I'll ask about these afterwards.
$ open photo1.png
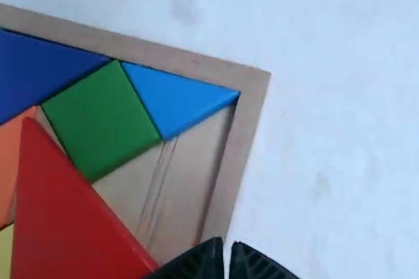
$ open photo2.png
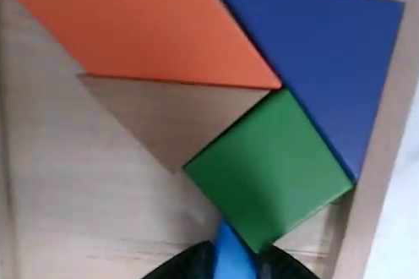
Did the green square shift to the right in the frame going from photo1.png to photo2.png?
yes
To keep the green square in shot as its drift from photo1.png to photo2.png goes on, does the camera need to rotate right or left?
right
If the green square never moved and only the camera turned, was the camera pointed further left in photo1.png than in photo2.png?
no
